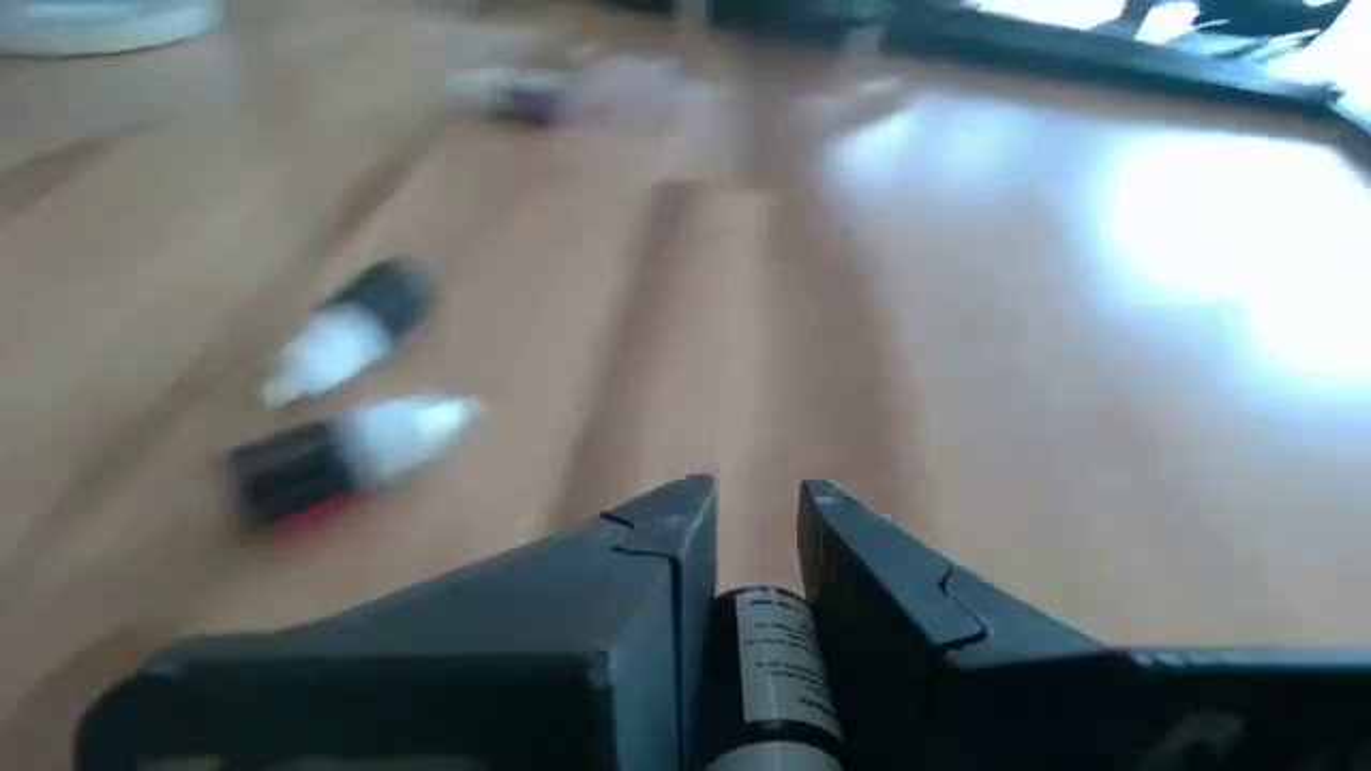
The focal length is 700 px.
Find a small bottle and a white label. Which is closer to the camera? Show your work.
Small bottle: pixel (358, 324), depth: about 17.9 cm
White label: pixel (787, 694), depth: about 7.6 cm
Comparison: 7.6 < 17.9
Closer: white label
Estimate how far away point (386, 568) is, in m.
0.148
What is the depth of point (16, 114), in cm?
26.8
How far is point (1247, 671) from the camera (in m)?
0.035
